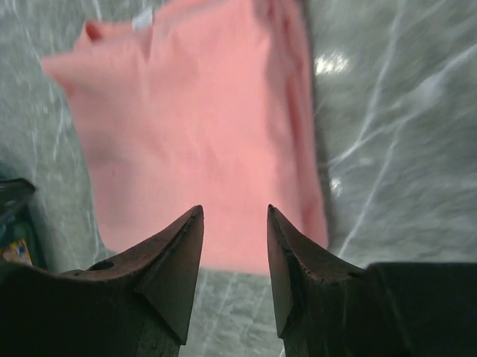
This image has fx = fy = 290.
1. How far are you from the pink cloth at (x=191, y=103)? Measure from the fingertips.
approx. 4.7 inches
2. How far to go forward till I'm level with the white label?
approx. 7.1 inches
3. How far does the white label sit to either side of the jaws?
3.2 inches left
